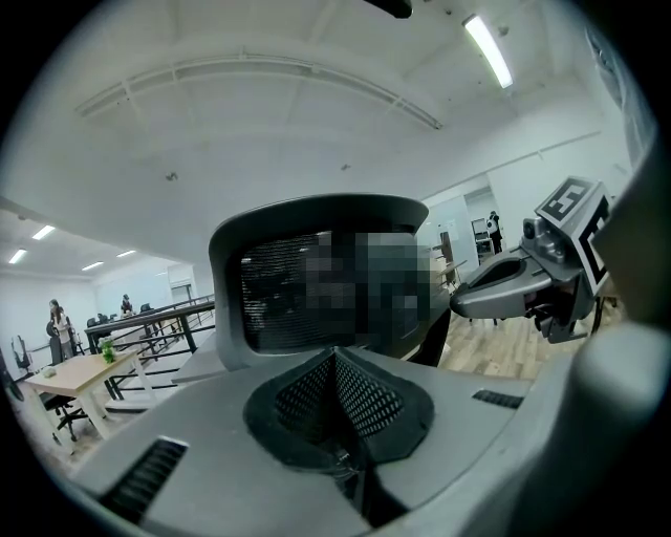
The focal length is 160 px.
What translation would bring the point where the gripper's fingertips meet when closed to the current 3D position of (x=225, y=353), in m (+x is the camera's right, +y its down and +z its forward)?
(-0.143, 0.053, 0.048)

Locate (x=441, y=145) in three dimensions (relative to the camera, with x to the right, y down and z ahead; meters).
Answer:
(2.104, -2.444, 2.316)

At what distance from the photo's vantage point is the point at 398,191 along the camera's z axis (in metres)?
3.359

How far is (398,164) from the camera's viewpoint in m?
3.115

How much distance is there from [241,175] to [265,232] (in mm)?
3639

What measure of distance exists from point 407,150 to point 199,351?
4.498 metres

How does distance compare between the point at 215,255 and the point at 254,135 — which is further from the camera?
the point at 254,135

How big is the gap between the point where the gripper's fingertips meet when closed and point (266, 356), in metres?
0.111

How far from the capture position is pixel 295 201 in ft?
0.351

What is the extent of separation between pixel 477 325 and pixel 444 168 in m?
2.905

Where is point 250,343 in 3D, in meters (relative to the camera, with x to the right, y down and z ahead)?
(-0.101, 0.089, 0.163)

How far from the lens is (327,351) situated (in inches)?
3.90

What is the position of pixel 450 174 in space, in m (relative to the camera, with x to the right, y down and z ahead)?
(2.244, -1.837, 2.438)

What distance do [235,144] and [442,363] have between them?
157.54 inches

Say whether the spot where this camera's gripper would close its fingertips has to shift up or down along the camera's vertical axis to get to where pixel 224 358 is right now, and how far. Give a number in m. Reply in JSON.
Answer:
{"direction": "down", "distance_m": 0.060}

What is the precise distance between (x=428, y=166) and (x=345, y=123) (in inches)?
73.83

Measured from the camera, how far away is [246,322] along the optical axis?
0.161 metres

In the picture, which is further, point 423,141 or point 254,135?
point 423,141

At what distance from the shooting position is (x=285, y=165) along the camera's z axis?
110.74 inches

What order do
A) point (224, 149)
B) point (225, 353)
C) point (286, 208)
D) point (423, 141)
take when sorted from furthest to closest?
point (423, 141)
point (224, 149)
point (225, 353)
point (286, 208)

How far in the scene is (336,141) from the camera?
252.4 cm

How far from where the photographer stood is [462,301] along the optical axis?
131mm

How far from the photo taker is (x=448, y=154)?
2.311 meters

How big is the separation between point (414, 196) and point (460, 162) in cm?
120.3

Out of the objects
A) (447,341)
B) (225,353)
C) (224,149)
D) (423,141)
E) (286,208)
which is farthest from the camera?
(423,141)

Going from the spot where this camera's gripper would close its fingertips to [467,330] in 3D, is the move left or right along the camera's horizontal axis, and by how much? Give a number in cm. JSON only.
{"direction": "right", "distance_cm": 154.7}

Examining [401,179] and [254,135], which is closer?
[254,135]
